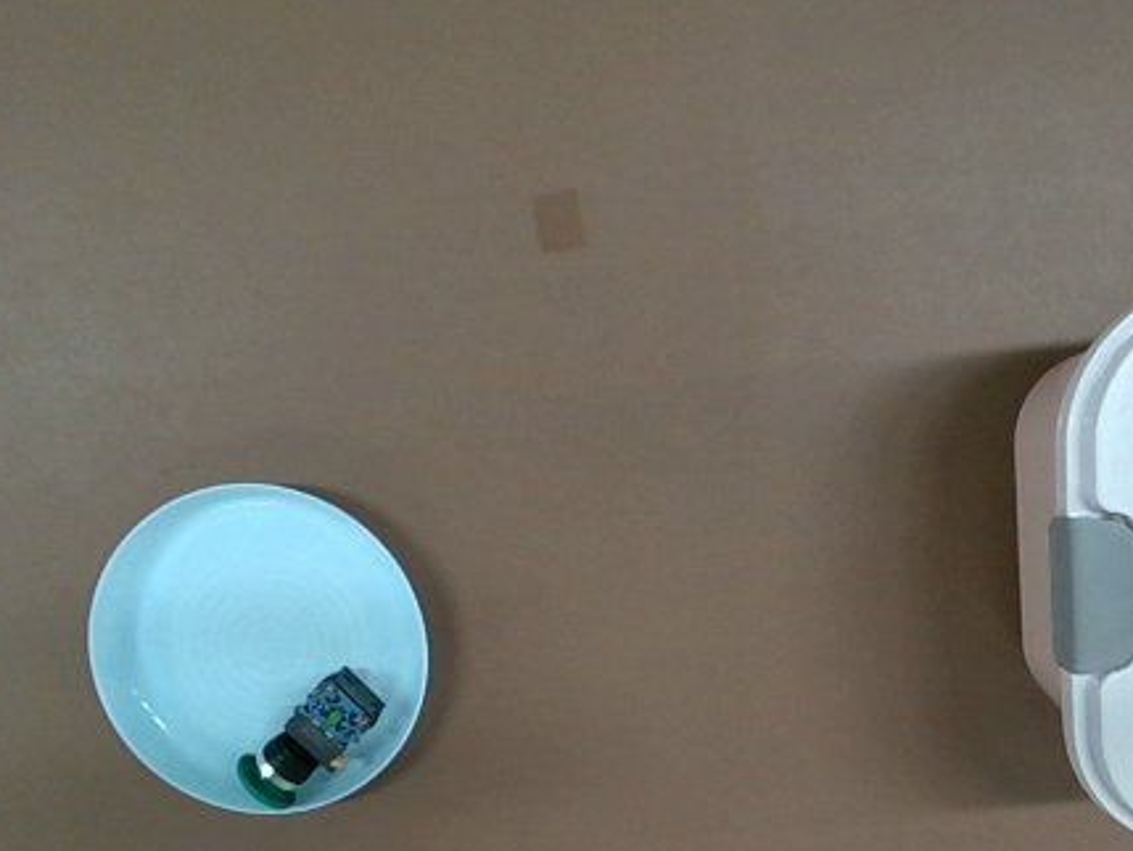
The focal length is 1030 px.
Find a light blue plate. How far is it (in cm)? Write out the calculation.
Position in the image: (241, 593)
Endpoints: (91, 648), (426, 648)
Size in pixels = 426 - 91 = 335 px
True size ≈ 18.3 cm
Depth = focal length · true size / size in pixels = 1030 · 18.3 / 335 = 56.3 cm
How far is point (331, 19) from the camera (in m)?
0.515
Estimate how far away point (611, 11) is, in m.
0.514
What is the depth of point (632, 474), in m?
0.555
